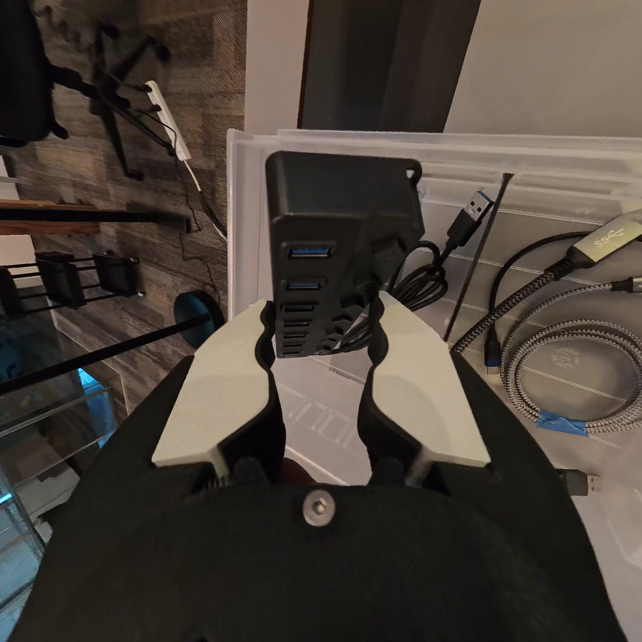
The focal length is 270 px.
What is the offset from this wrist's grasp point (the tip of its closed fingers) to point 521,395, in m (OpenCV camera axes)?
(0.152, 0.067, 0.063)

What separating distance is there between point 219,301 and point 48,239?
2.20m

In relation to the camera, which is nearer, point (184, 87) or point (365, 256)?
point (365, 256)

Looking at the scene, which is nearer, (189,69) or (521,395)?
(521,395)

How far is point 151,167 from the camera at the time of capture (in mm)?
1505

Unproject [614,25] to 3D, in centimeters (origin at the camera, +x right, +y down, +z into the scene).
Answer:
(15.0, -15.1, 13.8)

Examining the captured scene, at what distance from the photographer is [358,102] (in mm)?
206

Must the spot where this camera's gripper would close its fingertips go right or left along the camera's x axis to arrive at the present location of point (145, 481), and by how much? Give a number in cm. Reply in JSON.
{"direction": "left", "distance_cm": 3.7}

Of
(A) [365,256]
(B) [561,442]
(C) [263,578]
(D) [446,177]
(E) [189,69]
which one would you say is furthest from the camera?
(E) [189,69]

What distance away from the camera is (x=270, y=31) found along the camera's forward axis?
0.22 m

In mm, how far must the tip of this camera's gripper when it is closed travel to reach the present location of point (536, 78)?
181

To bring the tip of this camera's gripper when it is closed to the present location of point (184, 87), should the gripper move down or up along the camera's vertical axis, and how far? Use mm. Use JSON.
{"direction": "up", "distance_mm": 1065}

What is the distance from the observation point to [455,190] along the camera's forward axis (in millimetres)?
192

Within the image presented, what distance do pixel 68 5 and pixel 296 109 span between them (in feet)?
7.79

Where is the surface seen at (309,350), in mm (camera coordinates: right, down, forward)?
(-7, 18, 165)

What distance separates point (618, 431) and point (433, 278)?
16.3cm

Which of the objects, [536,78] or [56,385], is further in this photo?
[56,385]

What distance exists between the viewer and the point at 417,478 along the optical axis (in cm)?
6.4

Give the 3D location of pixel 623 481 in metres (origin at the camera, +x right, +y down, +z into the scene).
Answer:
(0.216, 0.114, 0.192)

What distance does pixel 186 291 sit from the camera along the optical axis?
1693mm

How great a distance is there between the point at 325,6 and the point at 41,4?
8.693 ft

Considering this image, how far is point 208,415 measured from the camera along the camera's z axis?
0.07 metres

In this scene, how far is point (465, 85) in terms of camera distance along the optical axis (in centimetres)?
17.3

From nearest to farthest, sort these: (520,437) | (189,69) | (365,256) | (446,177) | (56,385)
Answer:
(520,437) → (365,256) → (446,177) → (189,69) → (56,385)

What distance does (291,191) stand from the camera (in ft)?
0.24

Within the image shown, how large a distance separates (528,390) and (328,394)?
0.538 feet
